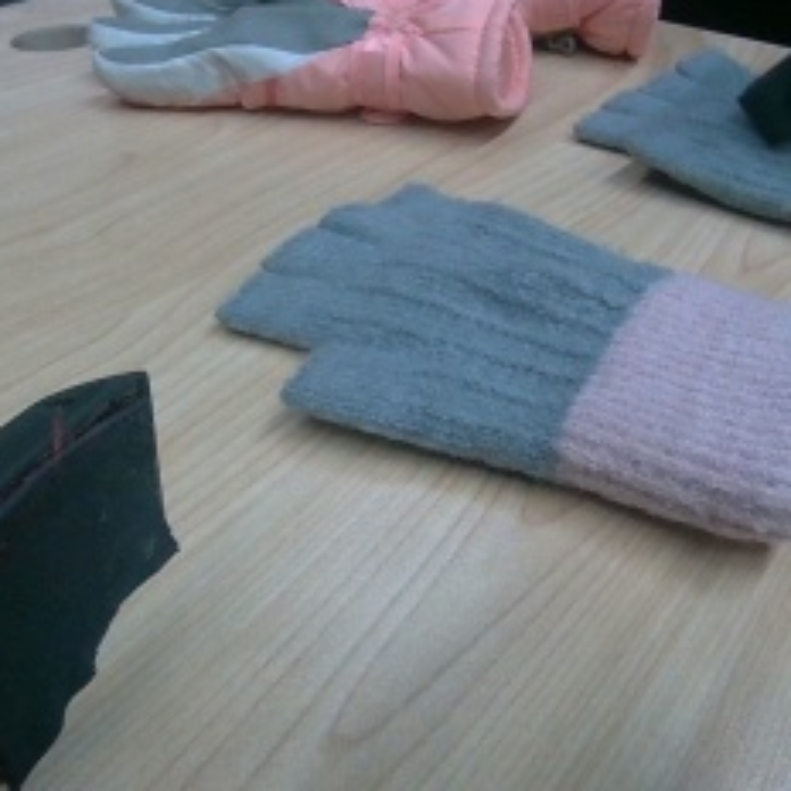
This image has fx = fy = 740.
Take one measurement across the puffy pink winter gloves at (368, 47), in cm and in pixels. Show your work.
Actual size ≈ 26.7 cm
Endpoints: (93, 47), (642, 47)
Size in the image = 642 - 93 = 549 px
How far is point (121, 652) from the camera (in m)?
0.135
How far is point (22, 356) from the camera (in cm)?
19.9
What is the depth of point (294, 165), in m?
0.289
